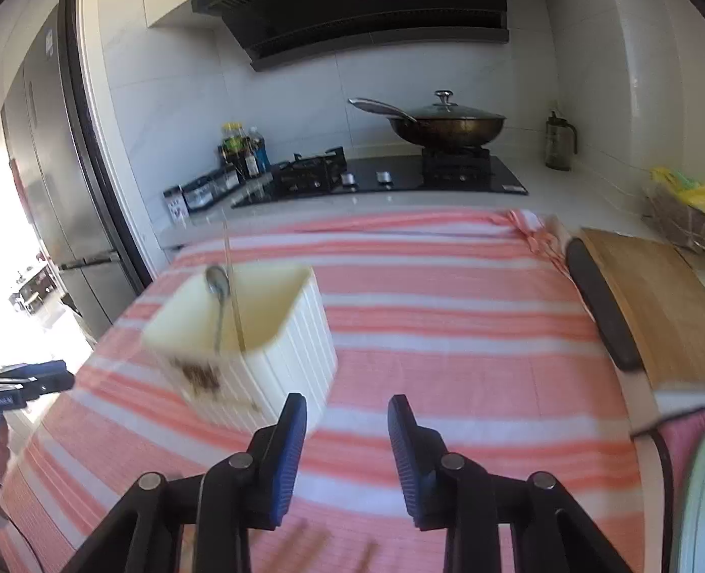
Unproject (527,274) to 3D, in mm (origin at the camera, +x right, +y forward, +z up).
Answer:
(275, 432, 25)

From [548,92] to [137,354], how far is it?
135.0 cm

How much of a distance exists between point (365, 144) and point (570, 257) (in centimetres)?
88.6

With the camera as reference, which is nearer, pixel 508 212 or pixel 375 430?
pixel 375 430

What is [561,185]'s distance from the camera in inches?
25.34

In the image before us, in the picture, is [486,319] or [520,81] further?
[520,81]

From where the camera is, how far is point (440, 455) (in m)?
0.076

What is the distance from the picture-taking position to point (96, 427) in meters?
0.297

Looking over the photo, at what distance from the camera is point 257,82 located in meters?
1.001

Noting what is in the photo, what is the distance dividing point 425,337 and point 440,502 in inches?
11.95

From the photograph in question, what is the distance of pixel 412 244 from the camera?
1.819 ft

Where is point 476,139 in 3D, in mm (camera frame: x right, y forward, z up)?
(301, 656, 367)

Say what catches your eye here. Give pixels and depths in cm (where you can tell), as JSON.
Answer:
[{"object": "lidded wok", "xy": [446, 121], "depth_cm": 61.8}, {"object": "wooden cutting board", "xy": [664, 313]}, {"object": "fridge", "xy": [57, 197]}, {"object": "stove", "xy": [400, 176], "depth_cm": 76.1}, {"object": "metal spoon", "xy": [218, 293], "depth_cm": 32.4}]

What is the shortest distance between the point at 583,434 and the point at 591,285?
214mm

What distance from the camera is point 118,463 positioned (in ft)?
0.825

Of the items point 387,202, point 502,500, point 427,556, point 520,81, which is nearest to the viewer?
point 502,500

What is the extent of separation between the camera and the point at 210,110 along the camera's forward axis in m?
0.971

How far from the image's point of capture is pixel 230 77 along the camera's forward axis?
3.269ft
